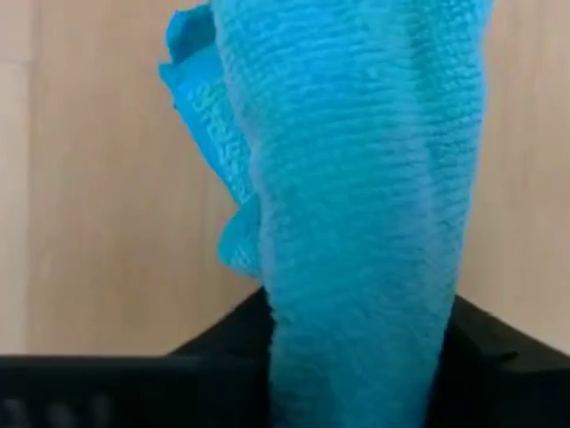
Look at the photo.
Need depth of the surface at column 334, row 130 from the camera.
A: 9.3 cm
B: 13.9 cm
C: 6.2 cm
C: 6.2 cm
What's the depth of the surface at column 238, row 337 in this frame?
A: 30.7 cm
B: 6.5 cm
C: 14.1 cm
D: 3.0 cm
B: 6.5 cm
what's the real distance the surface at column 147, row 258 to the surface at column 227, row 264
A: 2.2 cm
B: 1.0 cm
A: 2.2 cm
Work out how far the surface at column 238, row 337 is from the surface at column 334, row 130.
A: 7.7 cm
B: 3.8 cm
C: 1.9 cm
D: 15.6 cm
B: 3.8 cm
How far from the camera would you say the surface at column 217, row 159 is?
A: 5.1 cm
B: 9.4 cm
B: 9.4 cm
